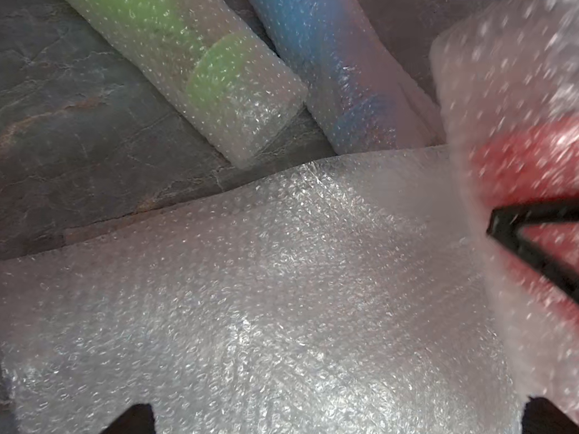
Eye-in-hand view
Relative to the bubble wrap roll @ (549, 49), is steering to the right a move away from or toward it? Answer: toward
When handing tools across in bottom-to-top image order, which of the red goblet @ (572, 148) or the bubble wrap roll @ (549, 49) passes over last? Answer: the bubble wrap roll
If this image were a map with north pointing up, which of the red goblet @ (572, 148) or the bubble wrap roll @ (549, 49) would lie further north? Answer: the bubble wrap roll
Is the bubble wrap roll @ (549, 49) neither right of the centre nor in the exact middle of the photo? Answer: no
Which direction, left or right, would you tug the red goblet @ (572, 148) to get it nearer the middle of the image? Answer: left
